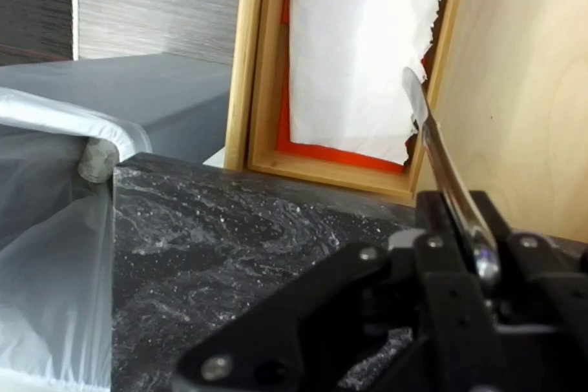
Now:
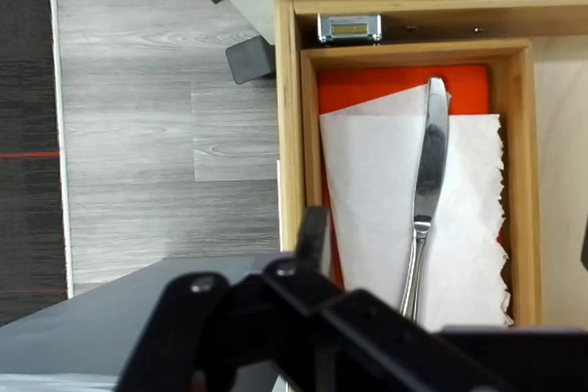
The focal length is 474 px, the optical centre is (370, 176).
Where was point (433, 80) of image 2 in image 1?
out of view
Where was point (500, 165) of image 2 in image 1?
out of view
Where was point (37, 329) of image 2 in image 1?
[41, 72]
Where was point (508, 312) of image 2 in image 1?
[415, 123]
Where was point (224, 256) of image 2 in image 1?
[218, 63]
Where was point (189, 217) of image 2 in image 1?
[192, 17]
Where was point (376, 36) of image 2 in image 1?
out of view
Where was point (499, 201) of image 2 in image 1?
[431, 29]
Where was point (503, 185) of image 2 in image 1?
[437, 14]
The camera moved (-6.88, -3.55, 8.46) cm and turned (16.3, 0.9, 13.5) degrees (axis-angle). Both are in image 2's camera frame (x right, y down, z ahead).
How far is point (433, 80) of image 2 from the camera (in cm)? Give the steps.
Match in image 1: out of view, so can't triangulate
Depth ≈ 35.7 cm
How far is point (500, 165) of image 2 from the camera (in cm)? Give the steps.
Match in image 1: out of view, so can't triangulate
Depth ≈ 36.0 cm
